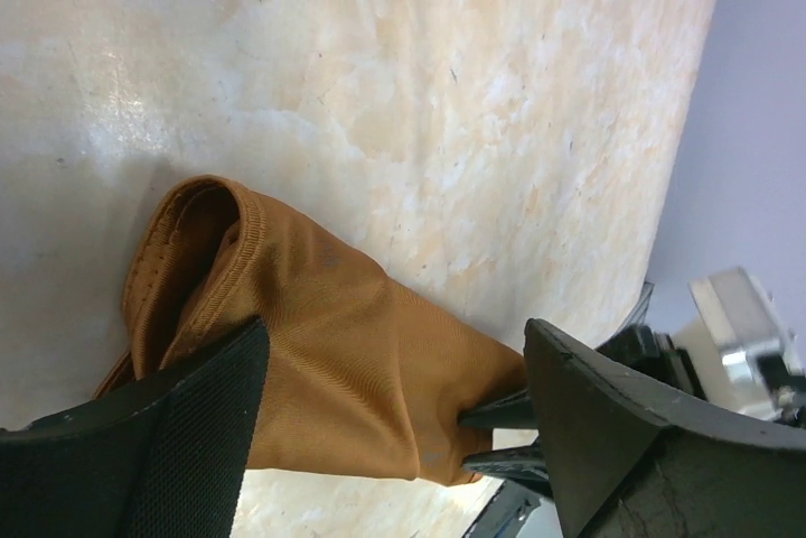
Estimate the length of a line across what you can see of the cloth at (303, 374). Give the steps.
Physical size ≈ 8.7 cm
Edge pixels: (259, 467), (361, 253)
Size in pixels = √((361 - 259)² + (467 - 253)²) = 237 px
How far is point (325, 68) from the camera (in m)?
0.15
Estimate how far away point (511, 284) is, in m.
0.32
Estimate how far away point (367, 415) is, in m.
0.21
